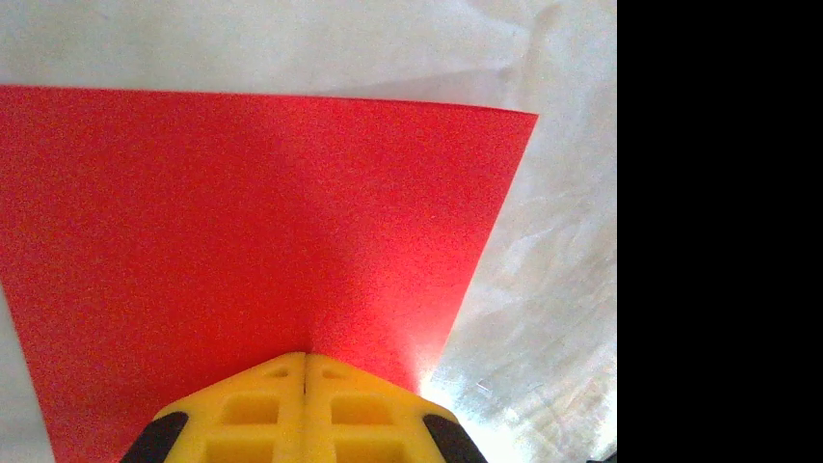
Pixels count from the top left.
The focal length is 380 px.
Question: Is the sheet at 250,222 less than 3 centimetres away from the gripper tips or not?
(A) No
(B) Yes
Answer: (A) No

